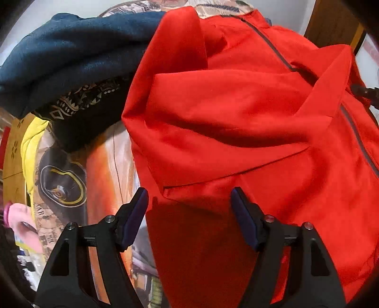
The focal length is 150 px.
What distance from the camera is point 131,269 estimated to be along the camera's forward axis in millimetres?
127

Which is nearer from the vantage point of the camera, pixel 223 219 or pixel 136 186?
pixel 223 219

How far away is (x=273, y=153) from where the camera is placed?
119 millimetres

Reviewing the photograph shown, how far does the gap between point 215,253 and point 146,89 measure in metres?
0.171

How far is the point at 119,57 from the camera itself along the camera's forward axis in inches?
4.42

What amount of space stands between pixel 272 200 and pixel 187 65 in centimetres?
17.2

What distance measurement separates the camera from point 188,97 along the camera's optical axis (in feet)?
0.426

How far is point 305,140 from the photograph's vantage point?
0.377 feet

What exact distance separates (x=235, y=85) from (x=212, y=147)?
7.3 centimetres

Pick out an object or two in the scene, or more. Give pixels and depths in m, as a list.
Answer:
- red jacket [237, 114]: 0.126 m

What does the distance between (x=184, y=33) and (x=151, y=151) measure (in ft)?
0.444

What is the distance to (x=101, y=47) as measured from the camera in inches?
3.61

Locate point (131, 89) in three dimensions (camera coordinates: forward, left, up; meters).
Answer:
(0.134, 0.061, 0.066)

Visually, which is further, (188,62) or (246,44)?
(246,44)

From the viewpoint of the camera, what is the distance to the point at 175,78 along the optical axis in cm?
13.0

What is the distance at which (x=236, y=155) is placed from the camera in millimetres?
123

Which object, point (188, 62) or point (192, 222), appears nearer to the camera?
point (192, 222)

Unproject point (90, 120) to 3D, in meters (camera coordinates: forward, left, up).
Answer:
(0.181, 0.151, 0.049)
